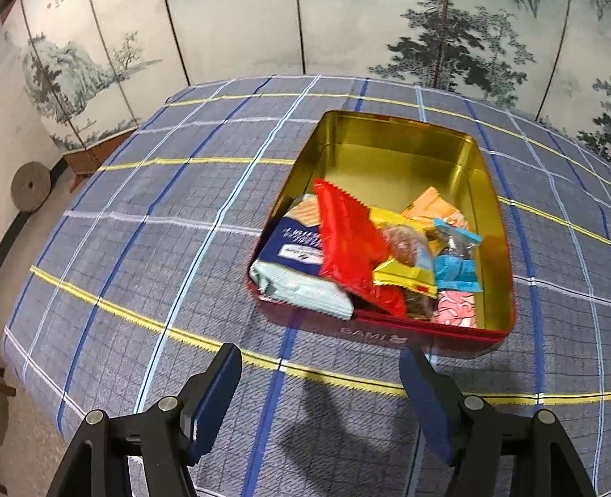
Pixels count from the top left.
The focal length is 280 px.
can see the red wrapper - Yes
pixel of the yellow packet - (406, 259)
depth to the pale blue pack located at (299, 281) - 14.9 cm
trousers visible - No
